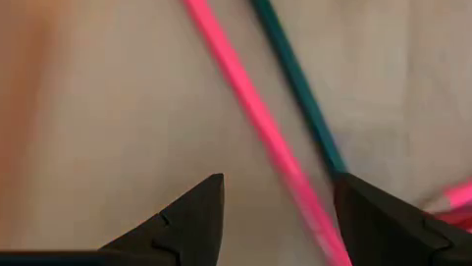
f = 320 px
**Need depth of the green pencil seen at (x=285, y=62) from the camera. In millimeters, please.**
around 124 millimetres

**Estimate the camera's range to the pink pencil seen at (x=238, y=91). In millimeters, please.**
around 121 millimetres

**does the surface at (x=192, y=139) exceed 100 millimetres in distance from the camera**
yes

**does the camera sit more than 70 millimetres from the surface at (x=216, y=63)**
yes

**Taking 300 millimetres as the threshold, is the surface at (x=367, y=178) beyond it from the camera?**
no

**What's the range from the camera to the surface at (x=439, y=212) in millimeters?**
around 120 millimetres

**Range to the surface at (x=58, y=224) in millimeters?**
around 112 millimetres

